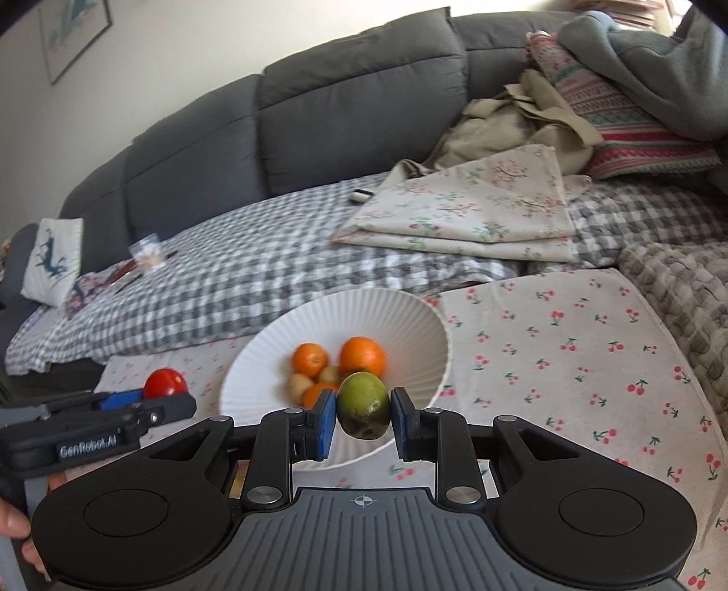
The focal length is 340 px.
**Question:** Estimate the camera's range to point 285,399. Reply in plain English.
**Answer:** The distance between the lens and point 285,399 is 12.3 inches.

**Question:** Camera distance of point 307,422? Reply in plain English.
**Answer:** The camera's distance to point 307,422 comes out to 4.0 inches.

**Question:** I want to know how far point 286,168 is from the camera. Reply in plain English.
**Answer:** The camera depth at point 286,168 is 32.9 inches.

**Question:** How far does point 438,143 lie from the point of view of this shot? Reply in plain English.
**Answer:** The camera sees point 438,143 at a depth of 27.2 inches.

